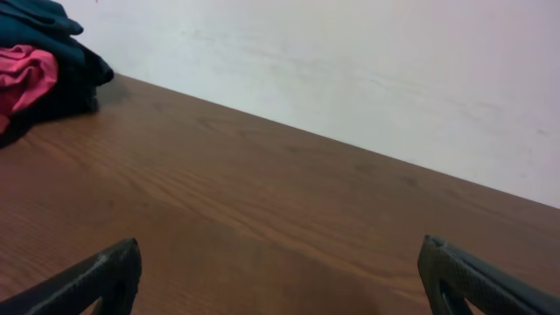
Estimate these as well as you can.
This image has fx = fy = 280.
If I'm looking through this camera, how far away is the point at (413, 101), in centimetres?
53.0 centimetres
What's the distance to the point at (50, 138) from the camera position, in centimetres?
42.3 centimetres
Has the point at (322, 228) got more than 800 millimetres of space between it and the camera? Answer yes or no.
no
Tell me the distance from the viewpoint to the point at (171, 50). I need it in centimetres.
64.5 centimetres
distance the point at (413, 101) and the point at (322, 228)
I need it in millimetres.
324 millimetres
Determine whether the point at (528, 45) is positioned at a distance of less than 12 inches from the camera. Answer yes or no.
no
